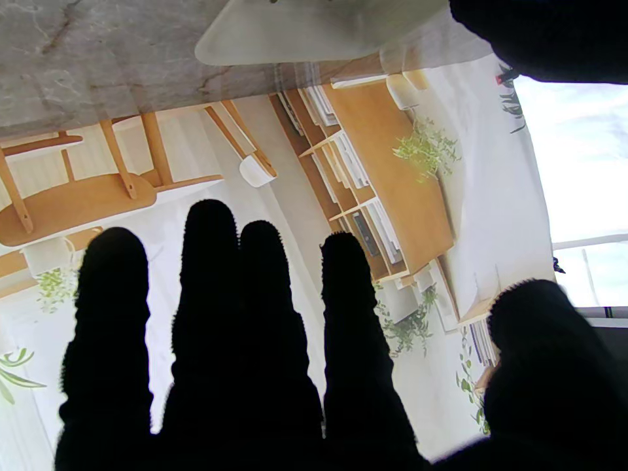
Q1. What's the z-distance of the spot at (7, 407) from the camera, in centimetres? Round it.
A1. 34 cm or so.

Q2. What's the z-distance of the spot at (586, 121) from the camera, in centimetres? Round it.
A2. 137 cm or so.

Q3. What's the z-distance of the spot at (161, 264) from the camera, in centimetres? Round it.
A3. 43 cm or so.

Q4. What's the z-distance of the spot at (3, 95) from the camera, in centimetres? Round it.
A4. 30 cm or so.

